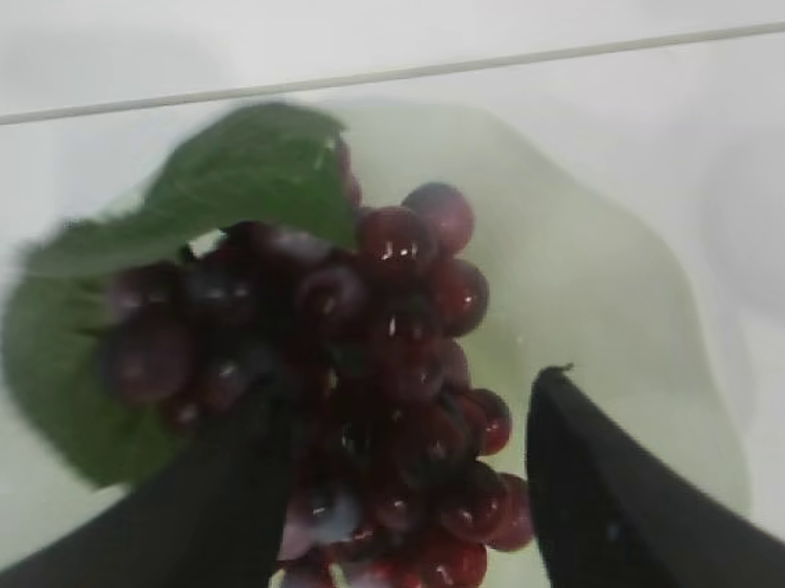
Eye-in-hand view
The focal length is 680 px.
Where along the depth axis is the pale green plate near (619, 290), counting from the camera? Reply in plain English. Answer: Measured from the camera, the pale green plate near (619, 290) is 0.261 metres away.
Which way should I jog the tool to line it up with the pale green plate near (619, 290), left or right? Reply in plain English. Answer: With the gripper as reference, the pale green plate near (619, 290) sits to the right.
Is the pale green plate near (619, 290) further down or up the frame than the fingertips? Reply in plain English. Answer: In the frame, the pale green plate near (619, 290) appears further up.
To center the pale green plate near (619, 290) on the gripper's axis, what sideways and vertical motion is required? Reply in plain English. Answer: In the gripper frame, pointing the fingers straight at the pale green plate near (619, 290) calls for a shift of 0.081 metres right and 0.039 metres down.
